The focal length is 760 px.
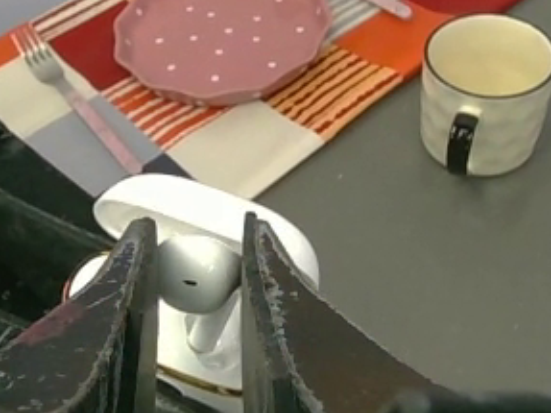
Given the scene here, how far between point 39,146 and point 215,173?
0.507 ft

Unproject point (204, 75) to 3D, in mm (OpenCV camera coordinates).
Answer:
(-61, -112, 637)

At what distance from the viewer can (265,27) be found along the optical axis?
0.672 meters

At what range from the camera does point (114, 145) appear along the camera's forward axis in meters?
0.600

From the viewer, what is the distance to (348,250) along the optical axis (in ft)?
1.731

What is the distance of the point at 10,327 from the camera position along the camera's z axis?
0.167m

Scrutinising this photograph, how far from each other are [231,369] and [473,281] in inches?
14.46

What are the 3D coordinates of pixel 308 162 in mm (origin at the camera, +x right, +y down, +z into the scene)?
(24, -35, 580)

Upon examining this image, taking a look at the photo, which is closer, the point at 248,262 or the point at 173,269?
the point at 248,262

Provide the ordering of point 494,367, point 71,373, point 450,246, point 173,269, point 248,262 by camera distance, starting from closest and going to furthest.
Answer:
point 71,373 < point 248,262 < point 173,269 < point 494,367 < point 450,246

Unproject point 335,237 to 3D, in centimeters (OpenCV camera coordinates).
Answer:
(4.1, 2.1, 53.6)

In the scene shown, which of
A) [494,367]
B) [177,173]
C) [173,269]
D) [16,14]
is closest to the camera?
[173,269]

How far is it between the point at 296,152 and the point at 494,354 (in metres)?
0.205

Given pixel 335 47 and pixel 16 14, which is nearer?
pixel 335 47

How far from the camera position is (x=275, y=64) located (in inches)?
25.12

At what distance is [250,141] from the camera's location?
1.953ft

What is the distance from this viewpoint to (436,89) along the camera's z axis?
1.690 ft

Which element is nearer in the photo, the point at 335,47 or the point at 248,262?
the point at 248,262

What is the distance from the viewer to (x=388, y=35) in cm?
65.9

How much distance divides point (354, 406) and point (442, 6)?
0.657 m

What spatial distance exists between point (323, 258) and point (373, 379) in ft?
1.469

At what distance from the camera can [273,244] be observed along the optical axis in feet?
0.431

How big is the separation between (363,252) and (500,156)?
117mm
